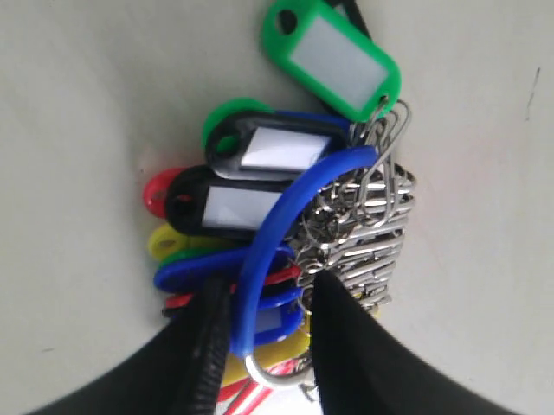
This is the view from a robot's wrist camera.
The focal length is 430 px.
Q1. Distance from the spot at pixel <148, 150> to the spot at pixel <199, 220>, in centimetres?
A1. Approximately 3 cm

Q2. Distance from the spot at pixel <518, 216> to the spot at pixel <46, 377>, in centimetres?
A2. Approximately 21 cm

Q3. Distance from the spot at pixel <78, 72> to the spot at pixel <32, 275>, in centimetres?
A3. Approximately 6 cm

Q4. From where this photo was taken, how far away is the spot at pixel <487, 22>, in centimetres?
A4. Approximately 15 cm

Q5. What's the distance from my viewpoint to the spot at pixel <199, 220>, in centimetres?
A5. Approximately 12 cm

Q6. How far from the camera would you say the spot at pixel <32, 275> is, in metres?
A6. Approximately 0.13 m

